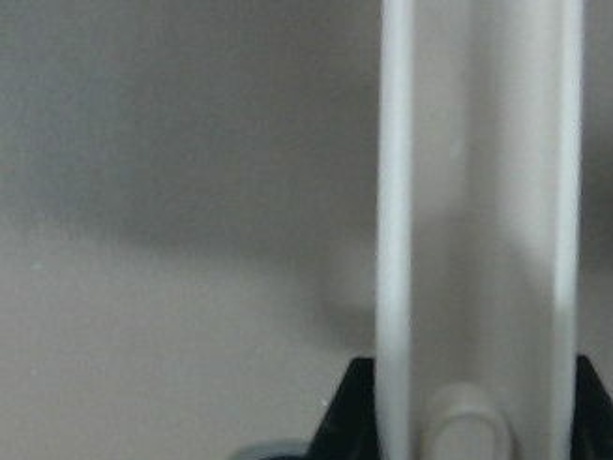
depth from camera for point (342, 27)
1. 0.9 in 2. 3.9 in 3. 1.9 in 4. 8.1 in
4. 8.1 in
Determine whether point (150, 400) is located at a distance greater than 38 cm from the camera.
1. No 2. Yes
1. No
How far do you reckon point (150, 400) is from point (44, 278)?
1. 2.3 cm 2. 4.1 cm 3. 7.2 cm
2. 4.1 cm
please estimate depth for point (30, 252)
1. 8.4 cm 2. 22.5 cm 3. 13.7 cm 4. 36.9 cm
2. 22.5 cm
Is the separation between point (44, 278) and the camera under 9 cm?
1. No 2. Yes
1. No
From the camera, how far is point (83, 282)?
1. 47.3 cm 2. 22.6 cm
2. 22.6 cm
